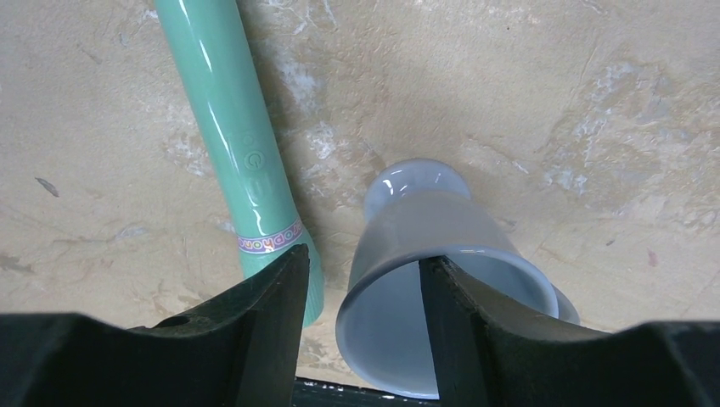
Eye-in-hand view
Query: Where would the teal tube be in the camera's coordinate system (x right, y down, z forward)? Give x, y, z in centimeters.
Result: (-6.2, -3.7, 16.6)
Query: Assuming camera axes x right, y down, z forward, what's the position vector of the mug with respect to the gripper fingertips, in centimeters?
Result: (2.8, -2.4, 1.4)
